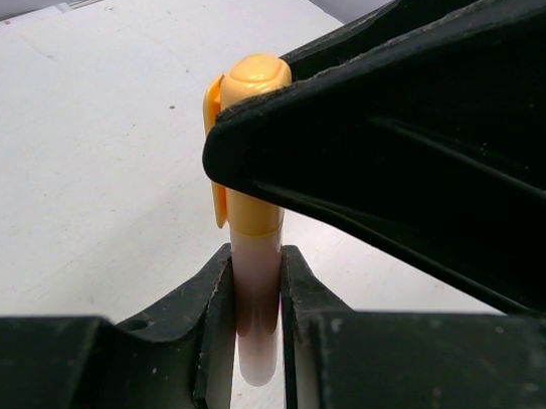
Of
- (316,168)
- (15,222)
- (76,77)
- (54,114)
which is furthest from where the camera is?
(76,77)

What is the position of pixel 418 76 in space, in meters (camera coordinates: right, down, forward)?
(0.026, -0.023, 0.070)

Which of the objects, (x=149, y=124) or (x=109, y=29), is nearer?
(x=149, y=124)

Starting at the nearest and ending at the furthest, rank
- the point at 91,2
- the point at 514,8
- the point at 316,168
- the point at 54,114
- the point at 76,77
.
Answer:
the point at 514,8, the point at 316,168, the point at 54,114, the point at 76,77, the point at 91,2

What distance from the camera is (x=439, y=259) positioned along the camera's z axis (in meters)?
0.09

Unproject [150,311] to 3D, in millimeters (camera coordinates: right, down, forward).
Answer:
(-26, 23, 85)

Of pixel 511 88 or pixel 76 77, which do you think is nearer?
pixel 511 88

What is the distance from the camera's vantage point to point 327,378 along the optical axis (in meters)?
0.03

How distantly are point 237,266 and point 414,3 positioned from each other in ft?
0.28

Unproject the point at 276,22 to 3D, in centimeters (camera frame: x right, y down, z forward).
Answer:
(0.5, -29.9, 65.0)

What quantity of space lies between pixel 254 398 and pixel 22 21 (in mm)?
540

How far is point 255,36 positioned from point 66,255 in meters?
0.43

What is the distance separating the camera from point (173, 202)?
1.359 ft

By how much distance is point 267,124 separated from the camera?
78 millimetres

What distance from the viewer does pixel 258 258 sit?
0.357 ft

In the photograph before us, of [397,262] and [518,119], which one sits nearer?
[518,119]

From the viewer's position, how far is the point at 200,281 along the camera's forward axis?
0.10 meters

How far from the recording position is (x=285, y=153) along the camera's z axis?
0.08 metres

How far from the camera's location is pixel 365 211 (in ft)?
0.29

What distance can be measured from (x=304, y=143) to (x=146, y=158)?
15.25 inches

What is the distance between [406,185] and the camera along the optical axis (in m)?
0.08

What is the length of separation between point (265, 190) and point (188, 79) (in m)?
0.48

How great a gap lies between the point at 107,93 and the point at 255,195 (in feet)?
1.48
